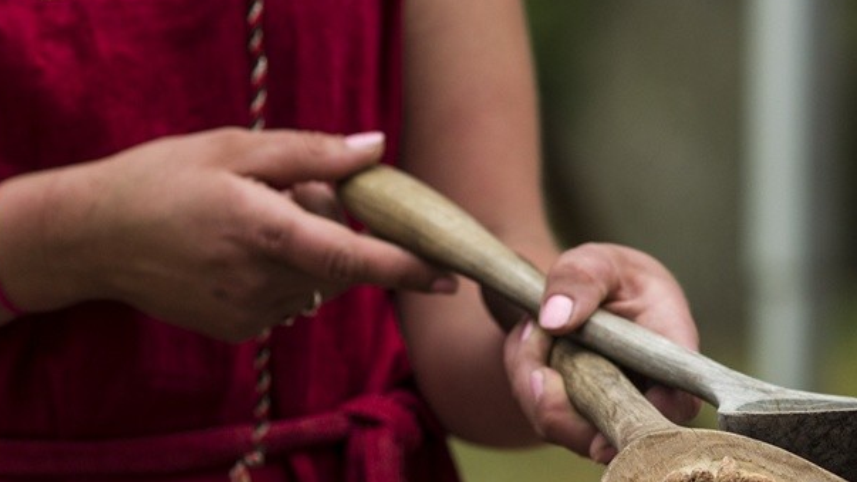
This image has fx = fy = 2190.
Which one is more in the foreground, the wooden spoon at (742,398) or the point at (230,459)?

The wooden spoon at (742,398)

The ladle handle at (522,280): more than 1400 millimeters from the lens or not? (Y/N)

N

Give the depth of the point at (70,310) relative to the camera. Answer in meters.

Approx. 0.985 meters

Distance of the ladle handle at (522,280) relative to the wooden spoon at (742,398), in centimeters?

Approx. 12.8 centimeters

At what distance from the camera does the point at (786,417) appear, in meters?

Approx. 0.806 meters

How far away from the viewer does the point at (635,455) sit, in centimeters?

Approx. 79.9 centimeters

